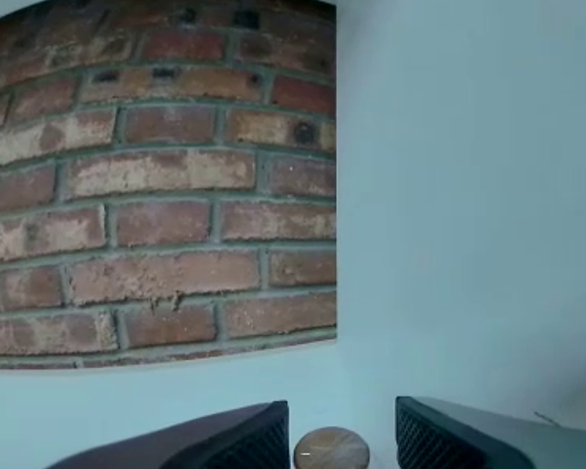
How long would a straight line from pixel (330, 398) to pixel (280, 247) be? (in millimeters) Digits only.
189
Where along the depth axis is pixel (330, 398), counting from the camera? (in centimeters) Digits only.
21.2
